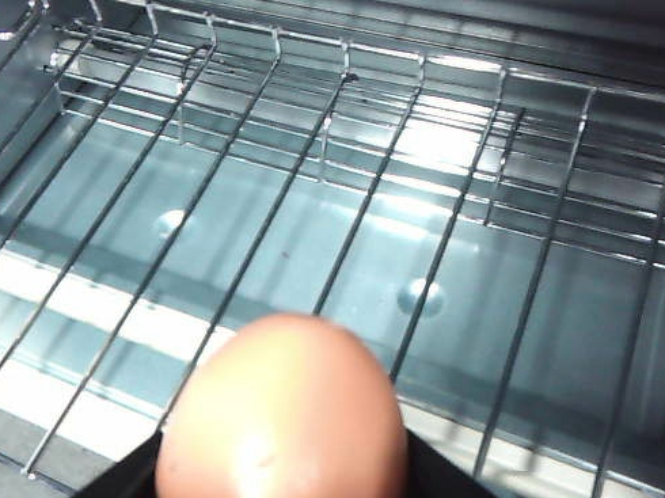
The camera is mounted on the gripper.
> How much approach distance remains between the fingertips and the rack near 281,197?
Approximately 12.3 centimeters.
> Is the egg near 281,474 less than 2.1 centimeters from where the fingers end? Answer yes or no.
No.
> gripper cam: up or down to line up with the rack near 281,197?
Up.
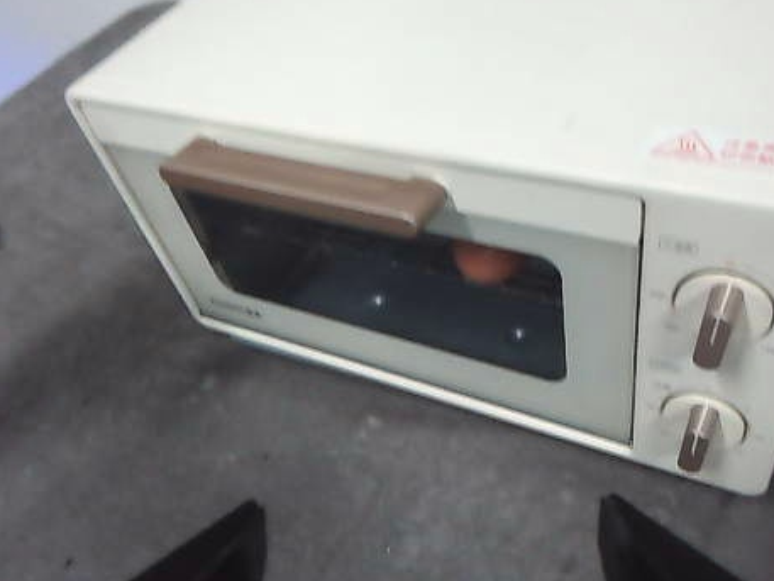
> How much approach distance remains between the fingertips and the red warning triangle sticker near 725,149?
Approximately 17.2 centimeters.
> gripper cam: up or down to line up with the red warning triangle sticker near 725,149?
Up.
